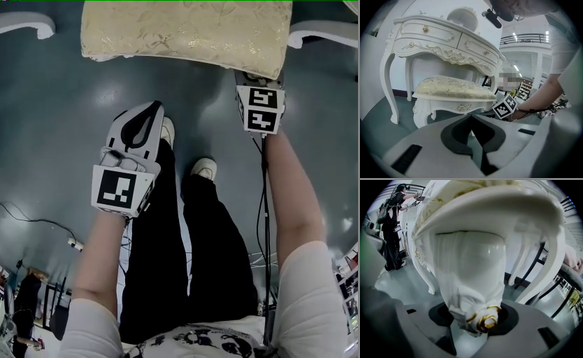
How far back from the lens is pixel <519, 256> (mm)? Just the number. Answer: 400
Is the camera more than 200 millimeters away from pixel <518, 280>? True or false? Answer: true
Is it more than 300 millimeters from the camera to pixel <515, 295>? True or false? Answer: true
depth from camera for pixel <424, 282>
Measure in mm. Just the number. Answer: 469
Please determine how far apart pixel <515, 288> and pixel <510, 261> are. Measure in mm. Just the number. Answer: 309
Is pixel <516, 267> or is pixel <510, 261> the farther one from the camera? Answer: pixel <510, 261>
